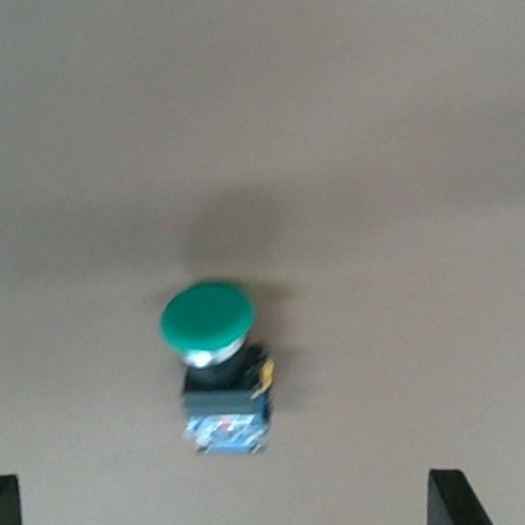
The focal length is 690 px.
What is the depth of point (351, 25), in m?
0.232
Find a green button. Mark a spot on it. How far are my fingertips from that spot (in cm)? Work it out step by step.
Where the fingertips would meet: pixel (229, 487), depth ≈ 16.4 cm
Green button: pixel (209, 315), depth ≈ 28.2 cm
Ahead = object depth - fingertip depth = 28.2 - 16.4 = 11.8 cm
Right of the fingertips ≈ -1.6 cm
Down from the fingertips ≈ -2.6 cm
Distance = sqrt(ahead^2 + right^2 + down^2) = sqrt(11.8^2 + (-1.6)^2 + (-2.6)^2) = 12.2 cm
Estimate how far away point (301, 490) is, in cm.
36.9
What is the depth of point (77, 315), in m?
0.315
